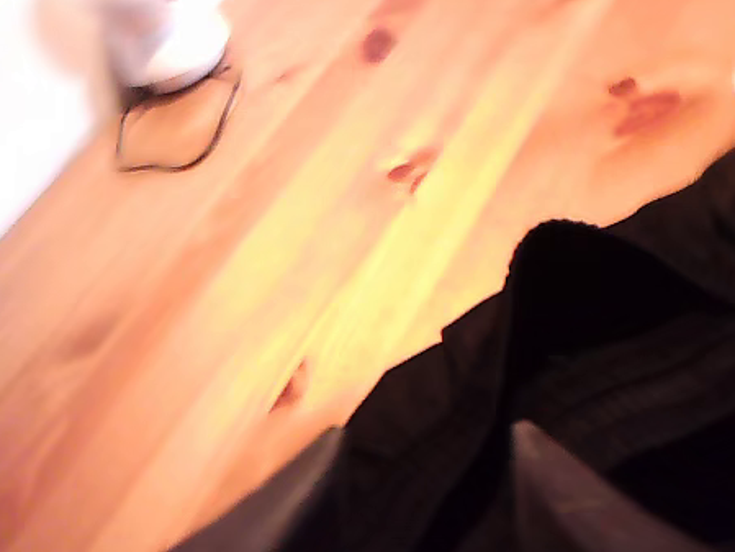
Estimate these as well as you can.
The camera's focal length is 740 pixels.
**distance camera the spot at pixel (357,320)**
Looks like 387 millimeters.

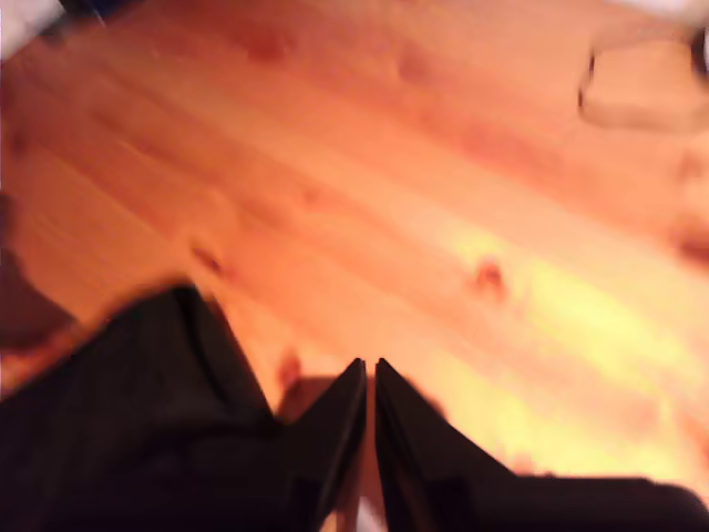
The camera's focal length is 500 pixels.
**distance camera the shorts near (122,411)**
Looks like 322 millimeters.

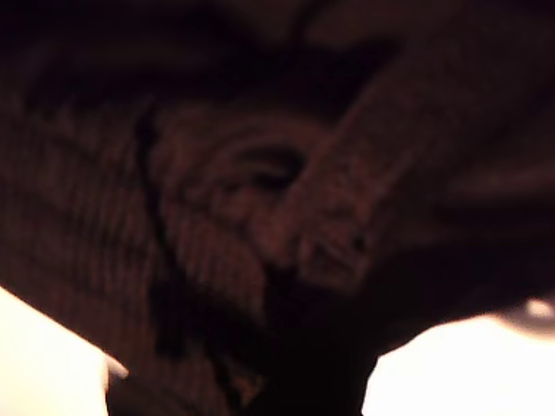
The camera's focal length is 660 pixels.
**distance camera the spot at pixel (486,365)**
Looks like 239 millimeters.

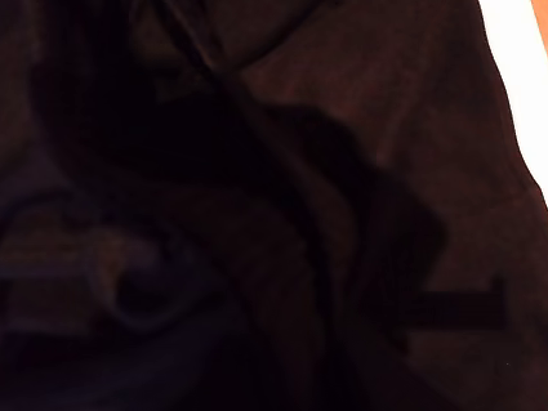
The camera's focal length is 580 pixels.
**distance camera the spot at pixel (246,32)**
Looks like 255 millimeters.

